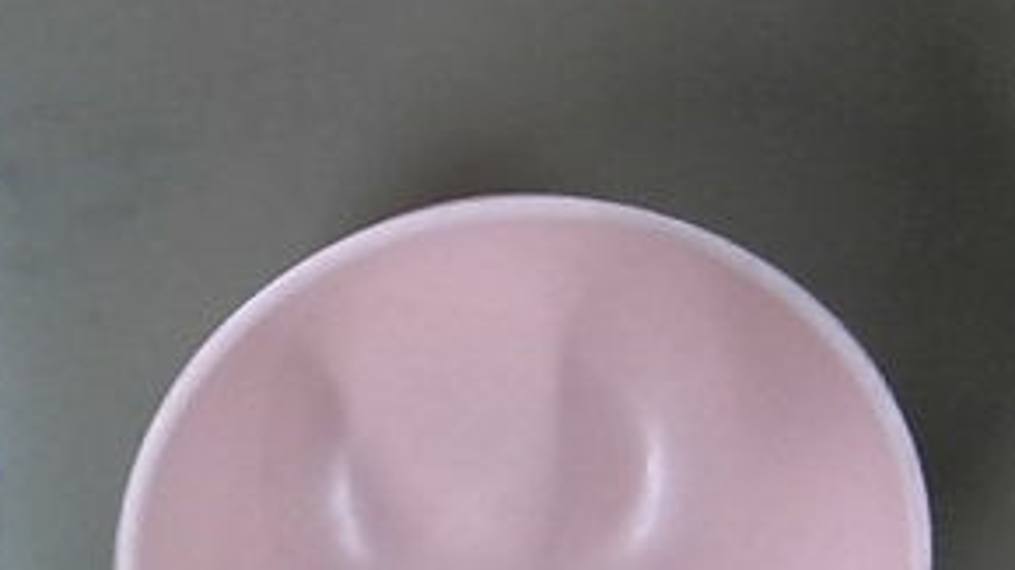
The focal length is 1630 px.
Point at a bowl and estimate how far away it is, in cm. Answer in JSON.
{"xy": [523, 547], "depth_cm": 29.3}
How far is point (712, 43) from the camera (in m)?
0.262
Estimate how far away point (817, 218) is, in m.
0.272
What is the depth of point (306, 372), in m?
0.279
